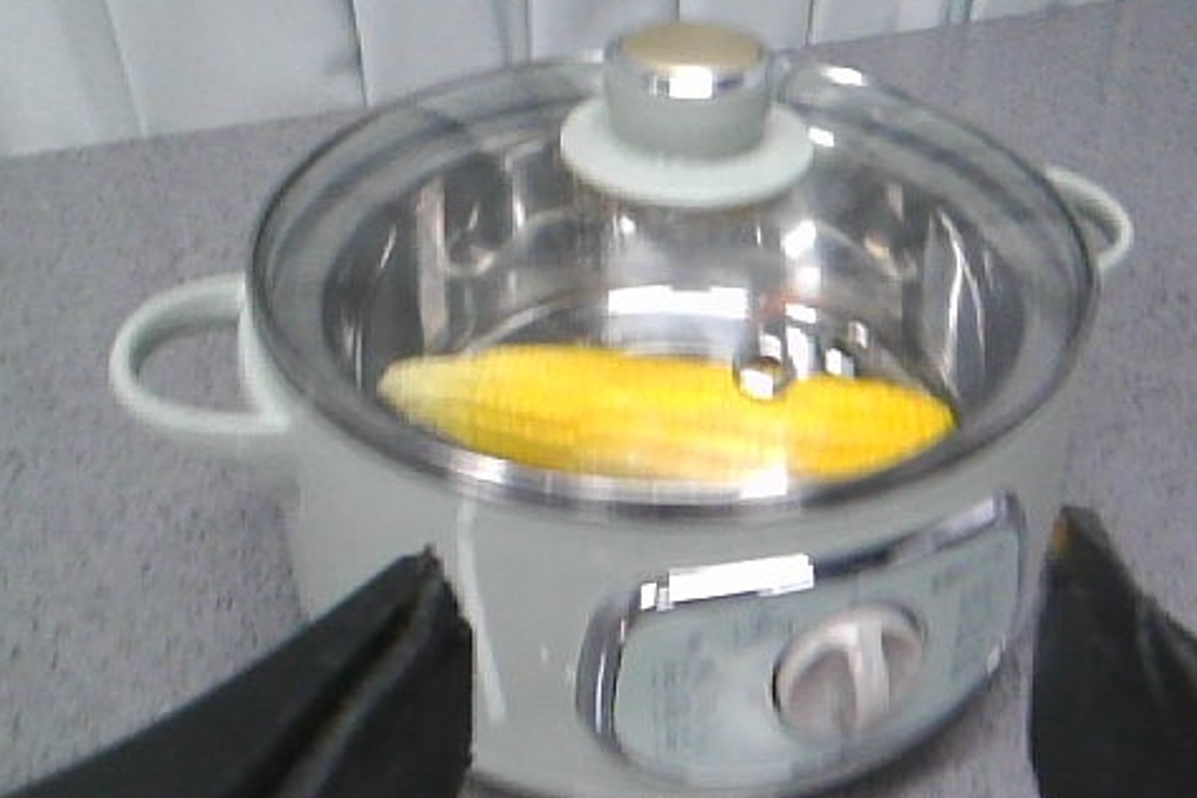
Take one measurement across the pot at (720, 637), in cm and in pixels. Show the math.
True size ≈ 25.9 cm
Edge pixels: (430, 94), (970, 695)
Size in pixels = √((970 - 430)² + (695 - 94)²) = 808 px
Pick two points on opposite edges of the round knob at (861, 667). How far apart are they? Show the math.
True size ≈ 3.9 cm
Edge pixels: (778, 709), (920, 638)
Size in pixels = √((920 - 778)² + (709 - 638)²) = 159 px
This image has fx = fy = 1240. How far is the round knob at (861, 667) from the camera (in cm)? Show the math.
Depth = focal length · true size / size in pixels = 1240 · 3.9 / 159 = 30.4 cm
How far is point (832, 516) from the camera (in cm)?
27.8
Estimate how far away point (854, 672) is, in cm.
29.4
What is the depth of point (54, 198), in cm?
60.3
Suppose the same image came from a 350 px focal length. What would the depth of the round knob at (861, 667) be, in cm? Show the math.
Depth = focal length · true size / size in pixels = 350 · 3.9 / 159 = 8.6 cm
